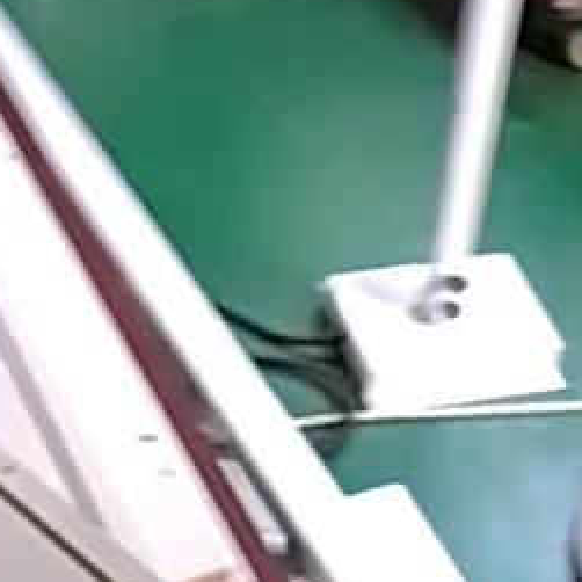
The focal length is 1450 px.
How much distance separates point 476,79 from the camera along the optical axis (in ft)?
5.810

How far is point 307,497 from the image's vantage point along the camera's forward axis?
5.134 feet

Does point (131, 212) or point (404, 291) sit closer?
point (131, 212)

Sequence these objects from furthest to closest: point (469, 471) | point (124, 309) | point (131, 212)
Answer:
1. point (469, 471)
2. point (131, 212)
3. point (124, 309)

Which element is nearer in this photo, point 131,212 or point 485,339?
point 131,212

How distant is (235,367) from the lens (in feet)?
5.038

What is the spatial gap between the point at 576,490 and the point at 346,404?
338mm

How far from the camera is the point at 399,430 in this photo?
1.942m

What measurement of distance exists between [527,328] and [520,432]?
6.13 inches

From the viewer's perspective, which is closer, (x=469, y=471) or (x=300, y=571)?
(x=300, y=571)

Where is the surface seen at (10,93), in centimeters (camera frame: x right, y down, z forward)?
(-27.5, -19.3, 141.1)

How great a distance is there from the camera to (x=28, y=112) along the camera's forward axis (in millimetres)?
1429

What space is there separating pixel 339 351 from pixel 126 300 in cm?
82.5

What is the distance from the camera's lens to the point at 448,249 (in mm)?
1967

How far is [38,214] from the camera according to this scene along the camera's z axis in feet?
3.657

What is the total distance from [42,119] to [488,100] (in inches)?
24.49

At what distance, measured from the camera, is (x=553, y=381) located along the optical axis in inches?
78.25

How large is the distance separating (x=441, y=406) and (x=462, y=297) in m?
0.152

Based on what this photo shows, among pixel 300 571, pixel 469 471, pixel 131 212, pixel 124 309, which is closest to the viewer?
pixel 300 571

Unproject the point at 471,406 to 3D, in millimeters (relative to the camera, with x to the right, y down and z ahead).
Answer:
(247, 158, 1986)

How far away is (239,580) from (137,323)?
15.86 inches

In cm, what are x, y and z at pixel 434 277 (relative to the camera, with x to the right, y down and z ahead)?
(19.7, -1.9, 198.1)

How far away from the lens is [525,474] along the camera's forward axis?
187.5 centimetres
